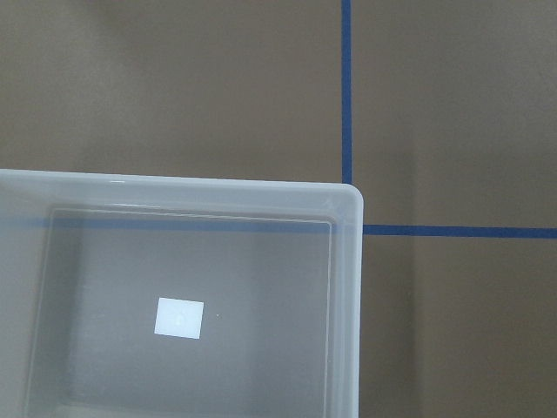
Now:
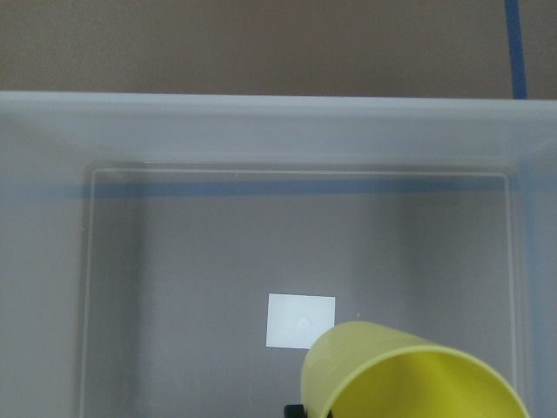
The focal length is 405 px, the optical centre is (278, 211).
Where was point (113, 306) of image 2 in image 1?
[57, 299]
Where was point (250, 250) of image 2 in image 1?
[149, 267]
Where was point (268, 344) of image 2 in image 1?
[156, 332]
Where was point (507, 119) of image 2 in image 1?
[280, 190]
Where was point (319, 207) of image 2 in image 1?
[198, 240]
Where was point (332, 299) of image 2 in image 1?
[202, 303]
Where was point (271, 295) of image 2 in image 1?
[160, 298]
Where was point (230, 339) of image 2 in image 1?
[131, 327]
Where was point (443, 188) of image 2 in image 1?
[285, 230]
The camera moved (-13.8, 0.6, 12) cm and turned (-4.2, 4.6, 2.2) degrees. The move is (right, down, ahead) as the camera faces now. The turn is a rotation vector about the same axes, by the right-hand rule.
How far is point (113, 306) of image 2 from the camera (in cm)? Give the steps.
In image 1: (57, 299)
Lens distortion: small
Without the rotation = (57, 299) rotated by (4.2, -4.6, -2.2) degrees = (20, 281)
Parallax in x = 20 - 113 = -93 px
Pixels from centre = 20 - 278 = -258 px
Depth = (focal length × move right - pixels from centre × move ahead) / parallax = (405 × (-13.8) - (-258) × 12) / (-93) = (-5589 - (-3096)) / (-93) = -2493 / (-93) = 26.8 cm
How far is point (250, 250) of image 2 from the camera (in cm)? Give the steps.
In image 1: (149, 267)
Lens distortion: small
Without the rotation = (149, 267) rotated by (4.2, -4.6, -2.2) degrees = (115, 244)
Parallax in x = 115 - 250 = -135 px
Pixels from centre = 115 - 278 = -163 px
Depth = (focal length × move right - pixels from centre × move ahead) / parallax = (405 × (-13.8) - (-163) × 12) / (-135) = (-5589 - (-1956)) / (-135) = -3633 / (-135) = 26.9 cm
